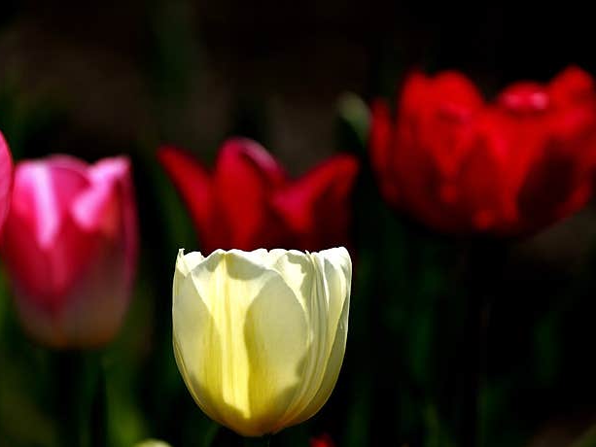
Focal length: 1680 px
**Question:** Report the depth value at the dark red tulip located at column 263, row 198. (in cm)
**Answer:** 57.0 cm

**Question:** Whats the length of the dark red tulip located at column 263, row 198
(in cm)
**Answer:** 6.1 cm

